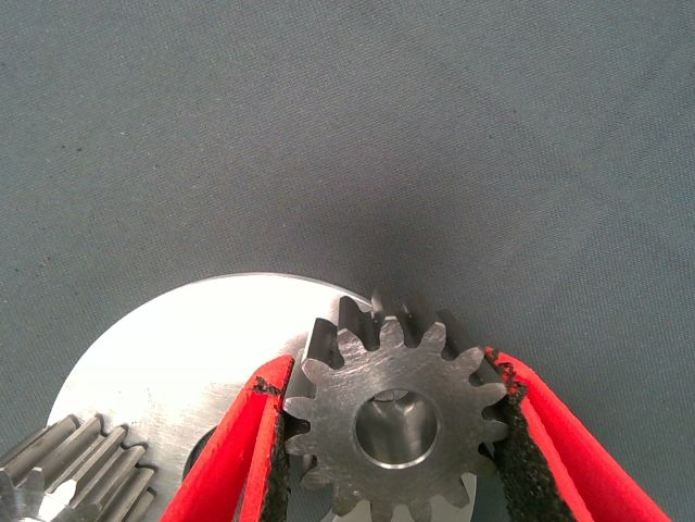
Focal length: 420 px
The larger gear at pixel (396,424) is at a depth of 82mm.
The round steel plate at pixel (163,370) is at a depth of 120mm.
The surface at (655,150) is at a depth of 129mm.
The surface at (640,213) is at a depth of 131mm.
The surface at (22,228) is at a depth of 119mm.
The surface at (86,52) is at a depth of 114mm.
